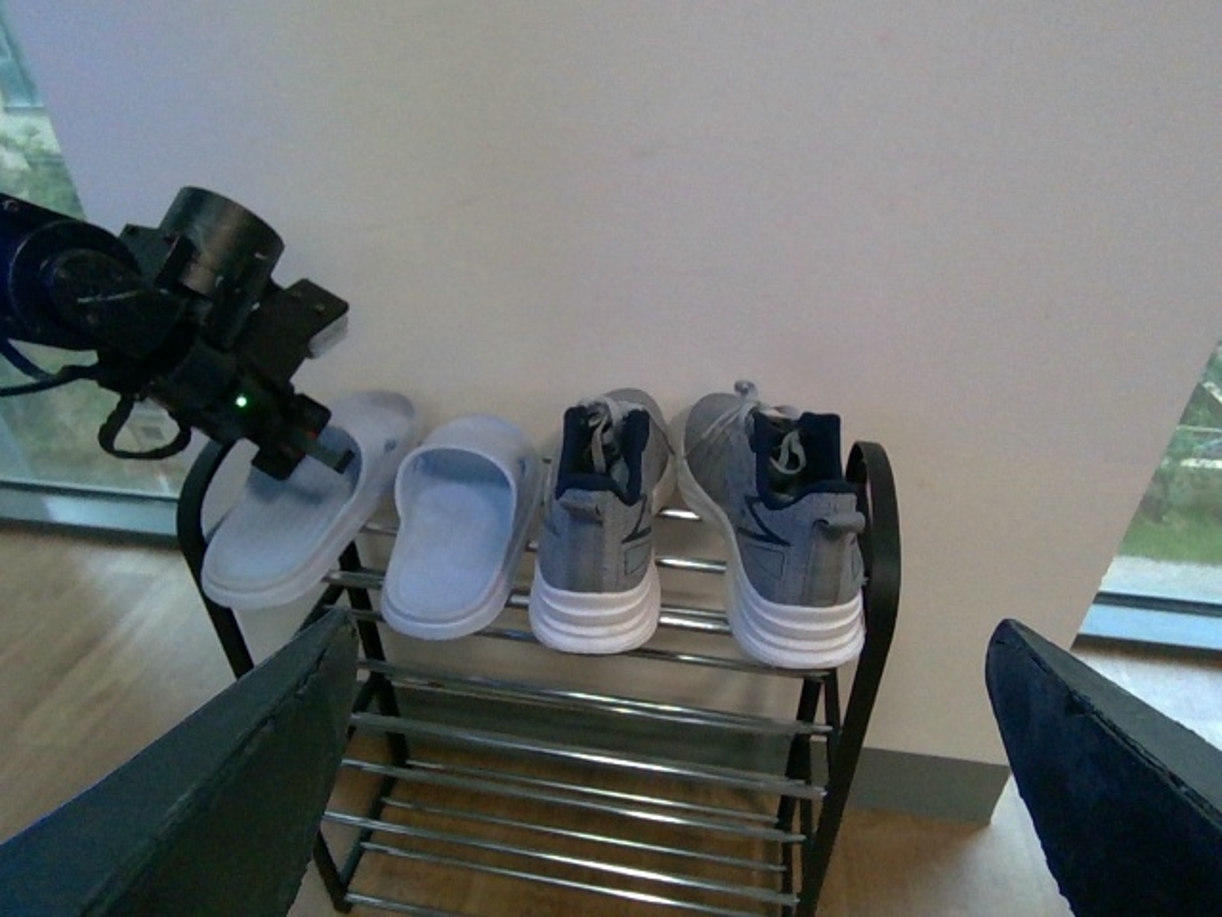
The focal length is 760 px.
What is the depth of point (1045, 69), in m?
0.460
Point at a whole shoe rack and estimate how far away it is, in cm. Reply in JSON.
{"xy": [524, 793], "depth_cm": 93.2}
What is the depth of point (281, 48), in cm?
52.1
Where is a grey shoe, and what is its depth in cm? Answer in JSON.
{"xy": [760, 476], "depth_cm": 44.3}
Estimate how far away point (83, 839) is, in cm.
6.2
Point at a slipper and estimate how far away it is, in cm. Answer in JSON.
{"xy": [468, 488], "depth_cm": 55.4}
